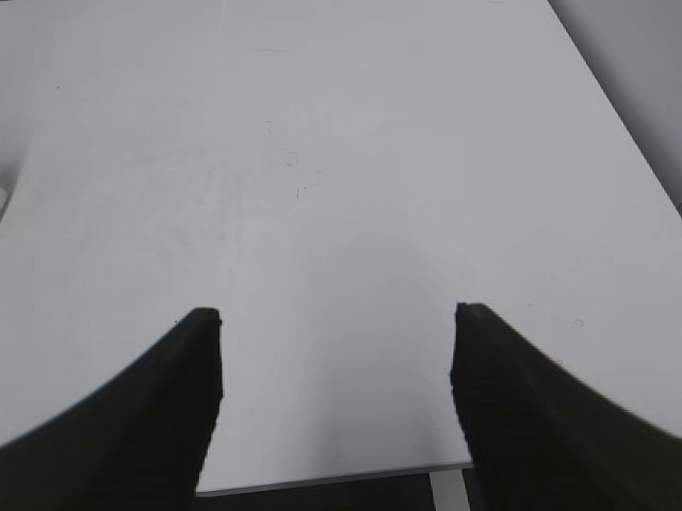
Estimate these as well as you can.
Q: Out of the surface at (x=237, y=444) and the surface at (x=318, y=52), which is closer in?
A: The closer one is the surface at (x=237, y=444).
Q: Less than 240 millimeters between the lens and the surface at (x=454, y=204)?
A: No.
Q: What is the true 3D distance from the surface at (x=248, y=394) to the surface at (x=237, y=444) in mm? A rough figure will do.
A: About 32 millimeters, straight-line.
